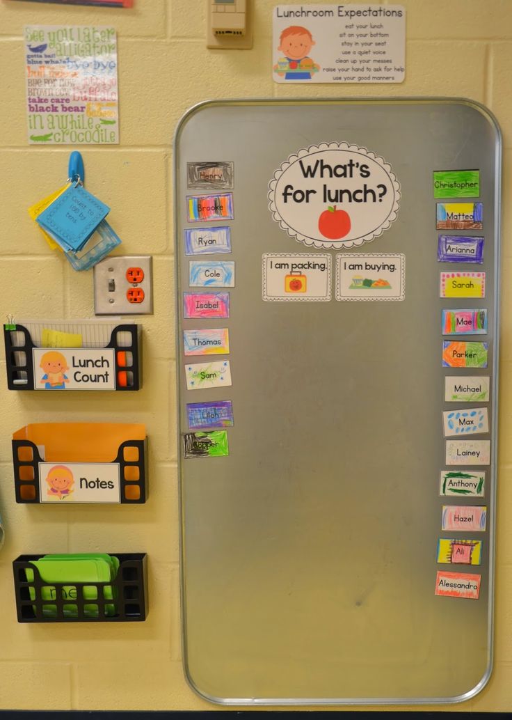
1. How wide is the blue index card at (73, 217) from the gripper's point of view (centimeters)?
To grasp the blue index card at (73, 217), the gripper must open about 9.9 centimeters.
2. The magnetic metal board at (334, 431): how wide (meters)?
From the image, the width of the magnetic metal board at (334, 431) is estimated at 0.624 meters.
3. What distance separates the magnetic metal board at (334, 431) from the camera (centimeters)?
The camera is separated from the magnetic metal board at (334, 431) by 160.3 centimeters.
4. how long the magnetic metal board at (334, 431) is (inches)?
The span of the magnetic metal board at (334, 431) along its longest direction is 47.1 inches.
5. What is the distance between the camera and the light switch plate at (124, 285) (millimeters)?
The light switch plate at (124, 285) sits 1590 millimeters from the camera.
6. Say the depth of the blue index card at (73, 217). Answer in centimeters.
The depth of the blue index card at (73, 217) is 156.4 centimeters.
